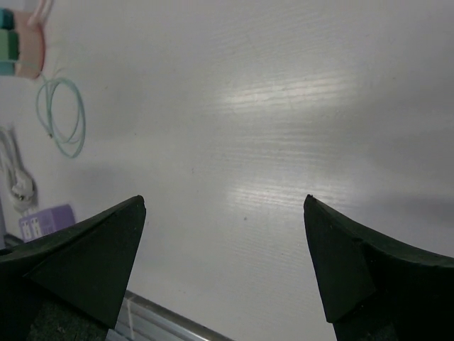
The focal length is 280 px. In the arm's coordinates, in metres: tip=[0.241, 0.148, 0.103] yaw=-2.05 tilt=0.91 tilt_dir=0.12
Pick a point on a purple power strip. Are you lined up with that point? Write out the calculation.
Purple power strip: pixel (50, 220)
Spot straight below the gripper: (295, 176)
Offset right in the image ≈ -0.397 m
Offset up in the image ≈ -0.110 m
Image right, in the arm's axes = (cos(yaw), sin(yaw)) = (cos(-2.05), sin(-2.05)) = (-0.461, -0.887)
Image up, in the arm's axes = (-sin(yaw), cos(yaw)) = (0.887, -0.461)
Move = offset right × image right + offset up × image up = -0.397 × (-0.461, -0.887) + (-0.110) × (0.887, -0.461) = (0.085, 0.403) m
New position = tip + move = (0.241, 0.148) + (0.085, 0.403) = (0.326, 0.551) m
Length of the move = √(0.085² + 0.403²) = 0.412 m
Lined up (within 0.02 m)? 0.412 ≥ 0.02, so no
